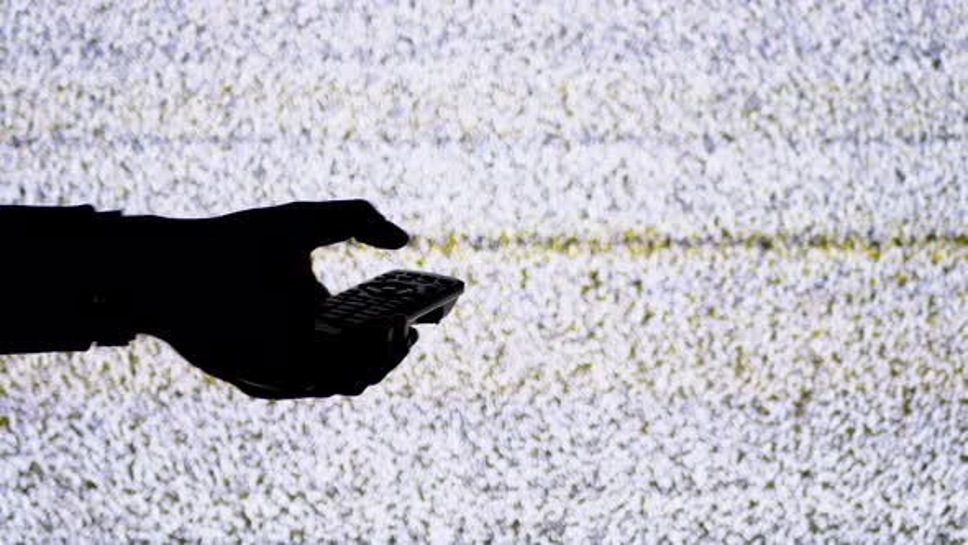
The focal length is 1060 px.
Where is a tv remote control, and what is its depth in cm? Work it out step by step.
Position in the image: (391, 301)
Edge pixels: (317, 314), (463, 286)
Size in the image = sqrt((463 - 317)^2 + (314 - 286)^2) = 149 px
Actual size: about 8.5 cm
Depth = focal length * actual size / size in the image = 1060 * 8.5 / 149 = 60.5 cm
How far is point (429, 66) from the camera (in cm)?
68.3
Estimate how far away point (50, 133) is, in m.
0.687
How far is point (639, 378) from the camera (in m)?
0.688
